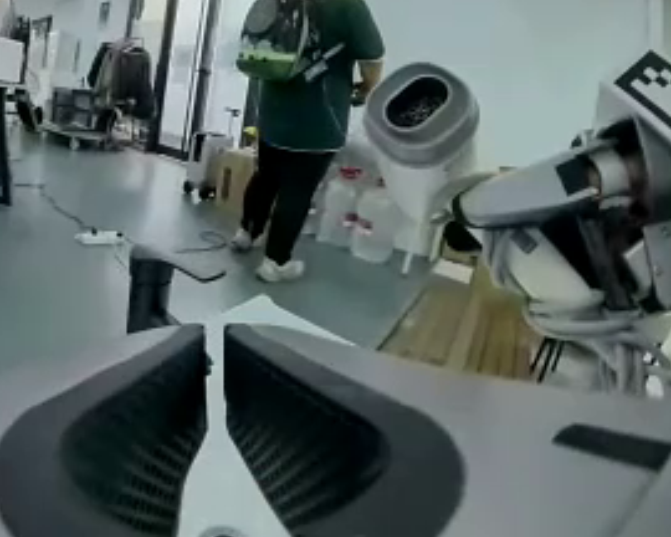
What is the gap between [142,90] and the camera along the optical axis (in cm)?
368.5

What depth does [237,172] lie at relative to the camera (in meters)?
2.595

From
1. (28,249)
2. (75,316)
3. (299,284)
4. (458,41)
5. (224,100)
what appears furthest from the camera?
(224,100)

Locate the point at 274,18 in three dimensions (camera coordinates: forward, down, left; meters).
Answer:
(1.350, -1.045, 0.205)

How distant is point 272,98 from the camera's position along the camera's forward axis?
5.159 ft

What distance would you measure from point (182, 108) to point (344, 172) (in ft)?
8.600

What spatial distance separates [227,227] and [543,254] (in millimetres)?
2343

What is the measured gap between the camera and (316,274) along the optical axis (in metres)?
2.156

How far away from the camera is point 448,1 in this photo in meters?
2.344

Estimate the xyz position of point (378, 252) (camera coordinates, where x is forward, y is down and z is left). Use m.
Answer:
(2.466, -0.097, -0.271)

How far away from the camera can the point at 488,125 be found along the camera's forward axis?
253.8 cm

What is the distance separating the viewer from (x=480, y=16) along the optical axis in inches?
90.81

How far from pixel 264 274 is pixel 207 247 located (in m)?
0.417

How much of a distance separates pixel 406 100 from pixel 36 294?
57.22 inches

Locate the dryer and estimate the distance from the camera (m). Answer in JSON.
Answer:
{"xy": [418, 125], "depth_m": 0.220}

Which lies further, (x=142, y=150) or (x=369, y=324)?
(x=142, y=150)

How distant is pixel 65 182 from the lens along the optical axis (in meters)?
2.309

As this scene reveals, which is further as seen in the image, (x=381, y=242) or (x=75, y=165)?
(x=75, y=165)
